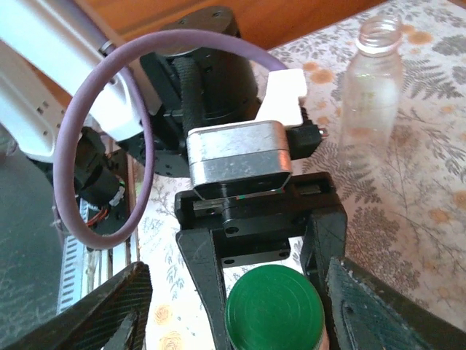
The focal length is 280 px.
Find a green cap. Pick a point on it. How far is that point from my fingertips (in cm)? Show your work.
Where the fingertips would meet: at (240, 272), depth ≈ 9.6 cm
Green cap: at (274, 313), depth ≈ 11.1 cm
Forward = object depth - fingertip depth = 11.1 - 9.6 = 1.5 cm
Right of the fingertips ≈ 1.4 cm
Down from the fingertips ≈ 2.1 cm
Distance = sqrt(forward^2 + right^2 + down^2) = sqrt(1.5^2 + 1.4^2 + 2.1^2) = 2.9 cm
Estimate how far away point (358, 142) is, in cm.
36.7
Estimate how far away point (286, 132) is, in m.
0.124
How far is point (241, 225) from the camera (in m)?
0.168
